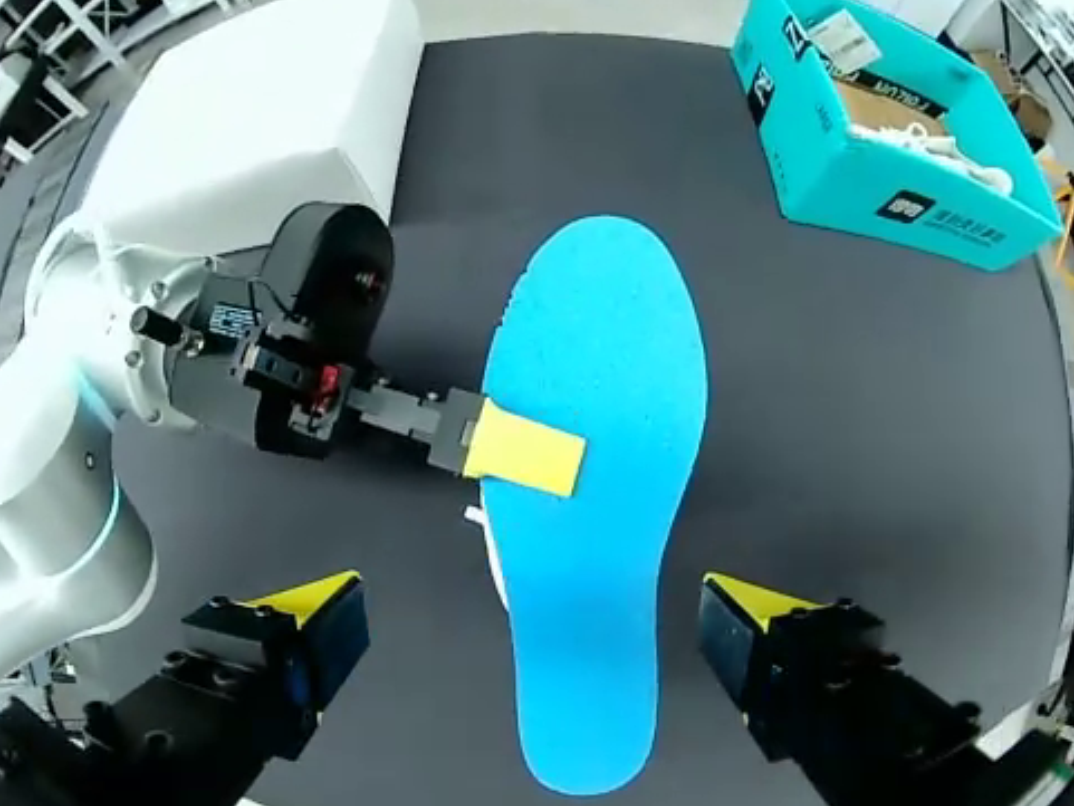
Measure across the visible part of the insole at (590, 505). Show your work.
Actual size ≈ 6.9 cm
Edges: (482, 488), (676, 519)
Size in pixels = √((676 - 482)² + (519 - 488)²) = 196 px
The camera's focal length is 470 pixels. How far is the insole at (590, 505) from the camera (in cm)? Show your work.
Depth = focal length · actual size / size in pixels = 470 · 6.9 / 196 = 16.5 cm
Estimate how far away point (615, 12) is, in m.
0.431
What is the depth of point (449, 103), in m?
0.451
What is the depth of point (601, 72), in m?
0.452
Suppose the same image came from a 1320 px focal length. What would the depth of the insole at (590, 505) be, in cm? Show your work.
Depth = focal length · actual size / size in pixels = 1320 · 6.9 / 196 = 46.5 cm
